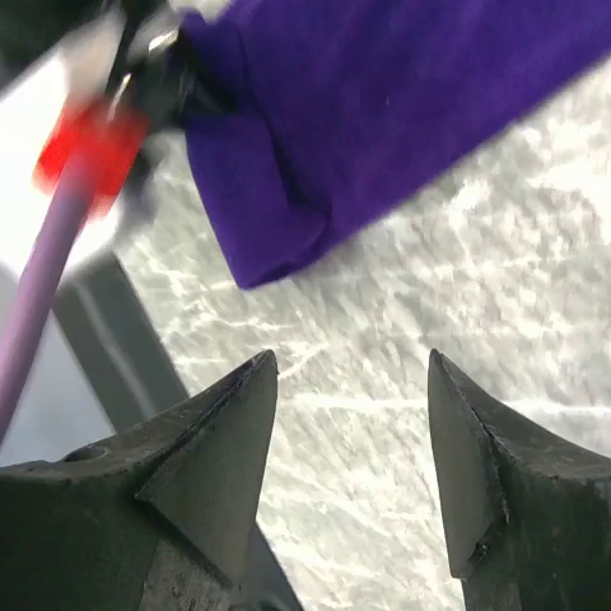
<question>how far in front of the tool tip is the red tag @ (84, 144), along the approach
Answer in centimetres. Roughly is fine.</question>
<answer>4 cm or so.</answer>
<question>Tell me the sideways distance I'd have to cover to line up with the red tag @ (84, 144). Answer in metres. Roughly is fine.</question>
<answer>My estimate is 0.07 m left.</answer>
